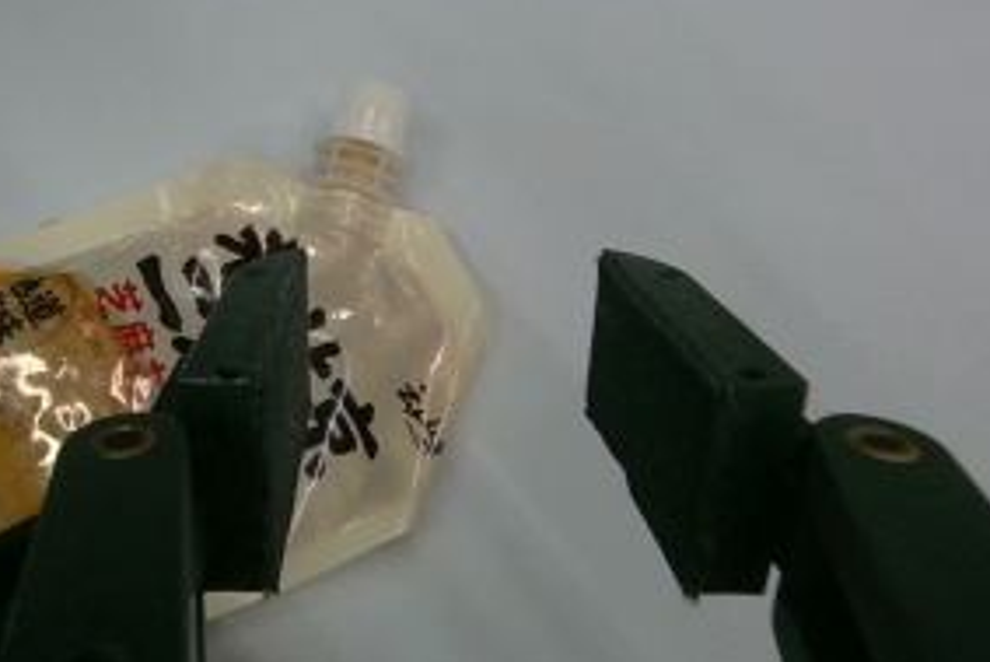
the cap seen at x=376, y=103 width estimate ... 1.5 centimetres
